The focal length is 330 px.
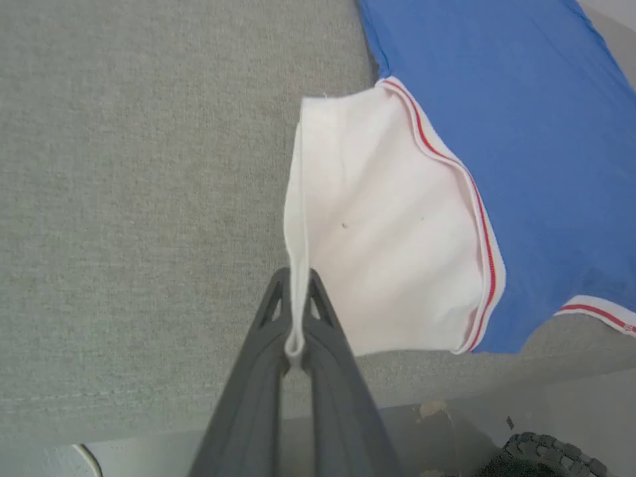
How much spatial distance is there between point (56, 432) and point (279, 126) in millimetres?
194

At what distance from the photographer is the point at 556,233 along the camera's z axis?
244 mm

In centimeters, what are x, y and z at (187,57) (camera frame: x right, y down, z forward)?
(-7.8, -10.8, 19.0)

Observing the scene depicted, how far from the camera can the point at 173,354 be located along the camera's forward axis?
0.549 feet

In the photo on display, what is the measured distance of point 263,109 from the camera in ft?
0.647

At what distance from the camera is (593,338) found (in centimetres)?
26.6

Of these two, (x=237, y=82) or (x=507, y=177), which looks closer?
(x=237, y=82)

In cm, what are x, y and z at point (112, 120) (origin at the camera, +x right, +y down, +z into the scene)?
(-11.1, -6.4, 17.1)

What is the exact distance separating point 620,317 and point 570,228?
9.2 cm

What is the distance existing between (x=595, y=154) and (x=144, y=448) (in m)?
0.393

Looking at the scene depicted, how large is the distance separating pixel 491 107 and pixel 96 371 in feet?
1.018

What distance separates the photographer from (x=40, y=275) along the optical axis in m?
0.151

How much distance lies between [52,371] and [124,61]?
0.168 metres

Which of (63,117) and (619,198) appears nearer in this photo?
(63,117)

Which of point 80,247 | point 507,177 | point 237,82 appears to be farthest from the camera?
point 507,177

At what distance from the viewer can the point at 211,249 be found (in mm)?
177

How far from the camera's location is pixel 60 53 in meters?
0.170

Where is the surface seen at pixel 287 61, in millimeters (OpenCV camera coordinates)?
(-20, -115, 210)

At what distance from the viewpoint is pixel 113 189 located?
16.6 centimetres

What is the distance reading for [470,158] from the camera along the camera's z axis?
0.766 ft

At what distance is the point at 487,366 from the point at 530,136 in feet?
0.595

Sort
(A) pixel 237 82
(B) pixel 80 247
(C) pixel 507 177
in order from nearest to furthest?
(B) pixel 80 247, (A) pixel 237 82, (C) pixel 507 177

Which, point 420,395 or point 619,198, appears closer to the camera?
point 420,395
